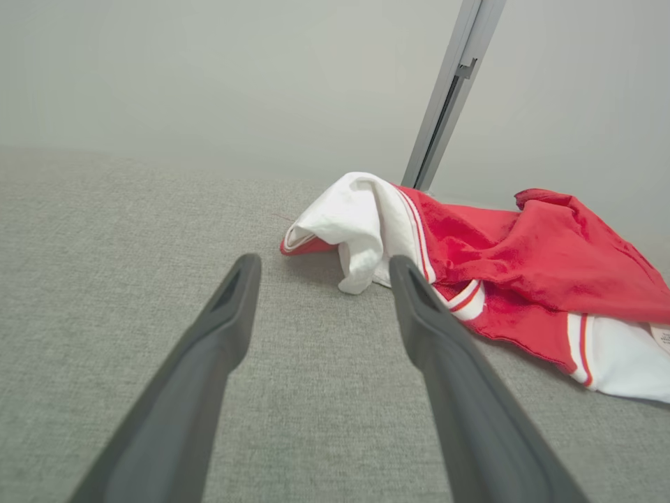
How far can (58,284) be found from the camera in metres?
0.198

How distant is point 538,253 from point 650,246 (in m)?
0.256

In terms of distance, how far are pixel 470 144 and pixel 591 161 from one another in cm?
27.1

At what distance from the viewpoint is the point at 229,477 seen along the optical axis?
0.454 ft

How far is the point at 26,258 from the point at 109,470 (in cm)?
22.7

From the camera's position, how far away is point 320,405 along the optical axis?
0.557ft

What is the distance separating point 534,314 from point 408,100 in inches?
19.99

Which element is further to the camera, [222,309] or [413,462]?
[413,462]

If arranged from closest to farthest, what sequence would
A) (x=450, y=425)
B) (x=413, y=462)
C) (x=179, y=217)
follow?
1. (x=450, y=425)
2. (x=413, y=462)
3. (x=179, y=217)

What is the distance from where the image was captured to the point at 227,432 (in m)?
0.151

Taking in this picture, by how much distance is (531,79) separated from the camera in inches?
23.85

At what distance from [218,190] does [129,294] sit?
155 millimetres

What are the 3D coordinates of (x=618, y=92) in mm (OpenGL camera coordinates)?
(540, 303, -619)

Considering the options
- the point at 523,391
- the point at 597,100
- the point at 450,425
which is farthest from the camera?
the point at 597,100

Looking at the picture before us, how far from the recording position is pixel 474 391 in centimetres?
6.4

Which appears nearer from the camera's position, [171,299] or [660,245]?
[171,299]

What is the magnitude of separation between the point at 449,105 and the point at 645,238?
38.8 cm

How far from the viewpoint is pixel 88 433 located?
0.140 m

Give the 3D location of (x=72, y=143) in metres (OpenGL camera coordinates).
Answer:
(-0.516, 0.212, -0.649)

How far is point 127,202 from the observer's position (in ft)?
0.928

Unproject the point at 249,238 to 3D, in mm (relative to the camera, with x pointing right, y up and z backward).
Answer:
(-67, 10, -268)

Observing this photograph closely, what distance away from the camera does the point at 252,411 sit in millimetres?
161

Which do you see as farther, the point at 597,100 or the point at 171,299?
the point at 597,100
